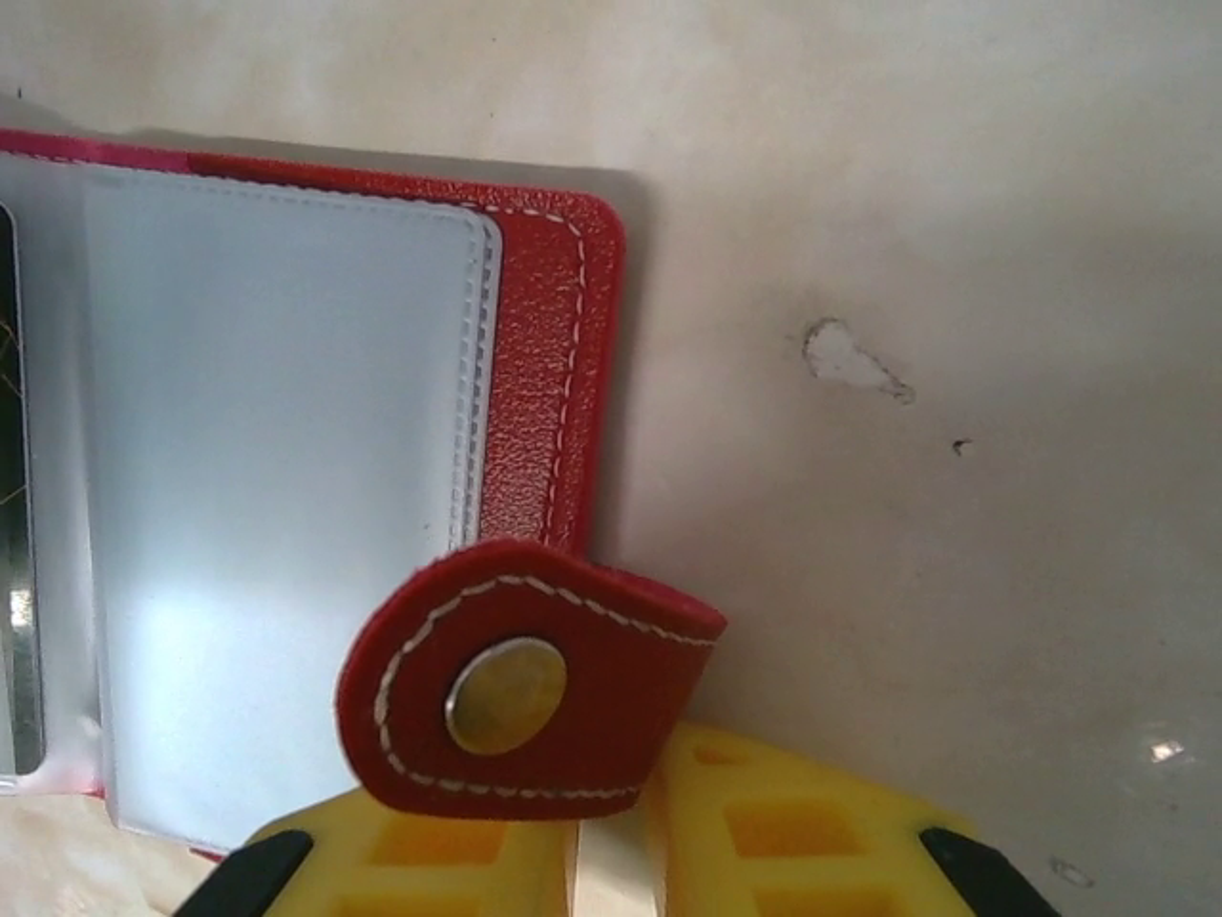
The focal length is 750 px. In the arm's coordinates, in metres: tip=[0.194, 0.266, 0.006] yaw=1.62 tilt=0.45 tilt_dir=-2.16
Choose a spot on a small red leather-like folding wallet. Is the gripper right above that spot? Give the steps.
Small red leather-like folding wallet: pixel (308, 381)
Where the gripper would land: (616, 750)
Gap right in the image ≈ -0.035 m
Gap up in the image ≈ 0.046 m
Image right, in the arm's axes = (cos(yaw), sin(yaw)) = (cos(1.62), sin(1.62)) = (-0.049, 0.999)
Image up, in the arm's axes = (-sin(yaw), cos(yaw)) = (-0.999, -0.049)
Move = gap right * image right + gap up * image up = -0.035 * (-0.049, 0.999) + 0.046 * (-0.999, -0.049) = (-0.044, -0.037) m
New position = tip + move = (0.194, 0.266) + (-0.044, -0.037) = (0.150, 0.229) m
Distance to move = sqrt((-0.044)^2 + (-0.037)^2) = 0.057 m
Lined up (within 0.02 m)? 0.057 >= 0.02, so no
